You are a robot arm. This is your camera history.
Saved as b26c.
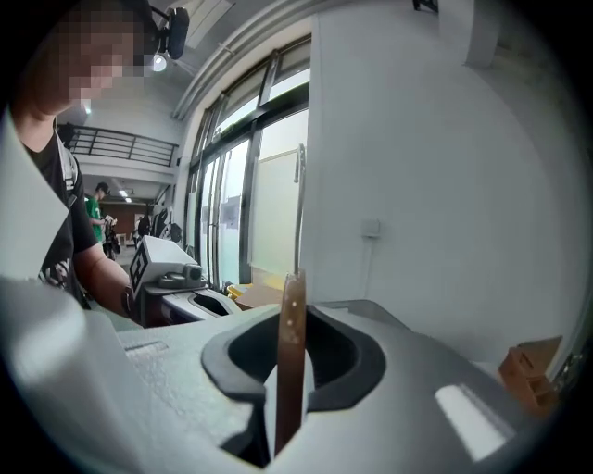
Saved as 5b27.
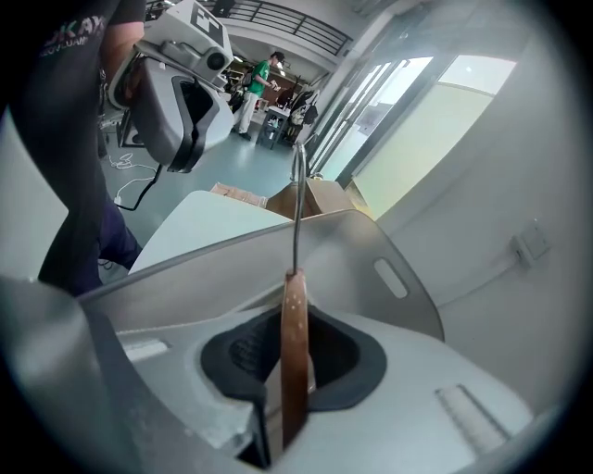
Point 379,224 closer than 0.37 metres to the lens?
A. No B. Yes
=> A.
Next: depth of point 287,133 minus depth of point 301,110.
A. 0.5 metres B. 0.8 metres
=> A.
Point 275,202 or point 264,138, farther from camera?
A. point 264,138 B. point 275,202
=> A.
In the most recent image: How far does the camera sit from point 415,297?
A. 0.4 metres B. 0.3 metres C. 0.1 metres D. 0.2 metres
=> D.
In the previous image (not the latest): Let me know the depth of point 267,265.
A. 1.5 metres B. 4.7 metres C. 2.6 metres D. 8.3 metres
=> A.
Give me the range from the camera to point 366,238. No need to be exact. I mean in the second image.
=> 0.2 metres.
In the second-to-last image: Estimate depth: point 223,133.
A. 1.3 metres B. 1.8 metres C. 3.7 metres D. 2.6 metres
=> B.
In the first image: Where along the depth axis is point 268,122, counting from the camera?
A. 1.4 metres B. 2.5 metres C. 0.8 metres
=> A.
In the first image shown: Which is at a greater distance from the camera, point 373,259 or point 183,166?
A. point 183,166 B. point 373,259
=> A.
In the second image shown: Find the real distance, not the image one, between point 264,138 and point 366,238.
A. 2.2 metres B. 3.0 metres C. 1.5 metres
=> B.
